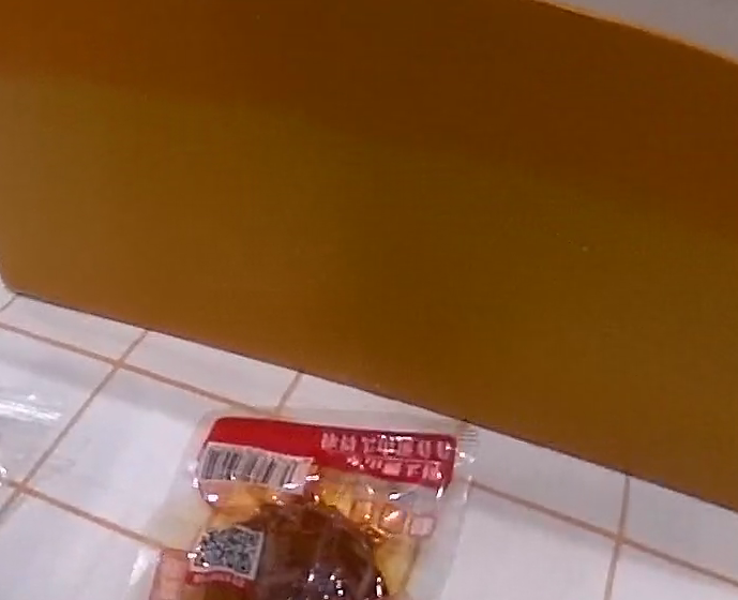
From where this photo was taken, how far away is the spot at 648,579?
Approximately 18.5 centimeters.
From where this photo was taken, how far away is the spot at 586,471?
Approximately 21.0 centimeters.
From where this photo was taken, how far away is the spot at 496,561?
Approximately 18.4 centimeters.
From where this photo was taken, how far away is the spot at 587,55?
Approximately 15.1 centimeters.
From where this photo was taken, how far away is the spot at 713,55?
Approximately 14.3 centimeters.
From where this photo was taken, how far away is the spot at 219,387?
Approximately 21.8 centimeters.
